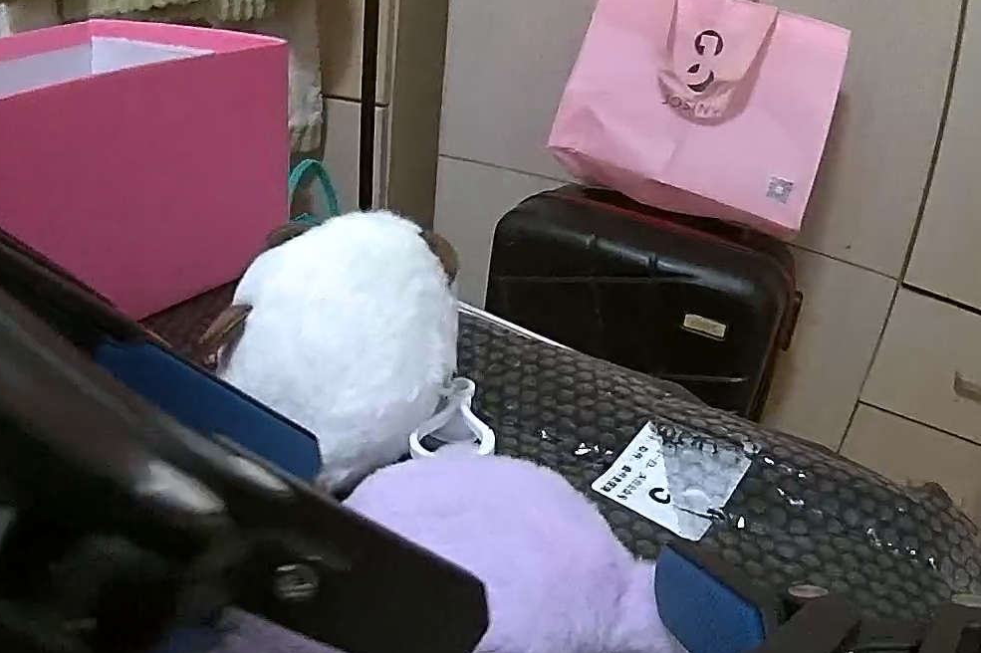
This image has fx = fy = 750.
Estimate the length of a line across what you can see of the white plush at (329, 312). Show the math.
Actual size ≈ 7.1 cm
Edges: (270, 249), (427, 417)
Size in the image = √((427 − 270)² + (417 − 249)²) = 230 px
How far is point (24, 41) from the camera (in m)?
0.369
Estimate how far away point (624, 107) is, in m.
0.804
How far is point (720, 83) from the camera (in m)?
0.749
